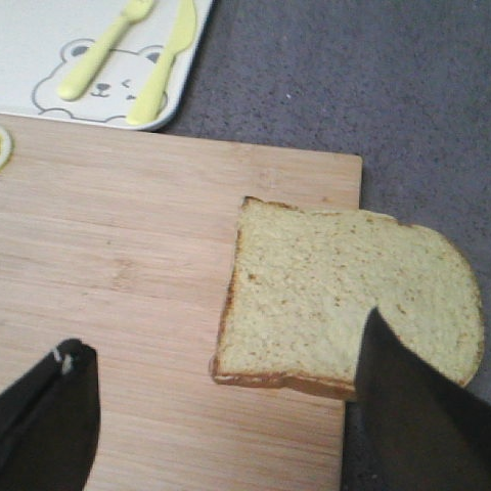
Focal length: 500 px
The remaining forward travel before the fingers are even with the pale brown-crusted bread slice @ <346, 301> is 15.8 cm.
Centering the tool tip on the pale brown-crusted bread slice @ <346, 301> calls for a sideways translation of 7.1 cm to the right.
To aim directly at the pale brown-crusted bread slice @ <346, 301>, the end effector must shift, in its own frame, down.
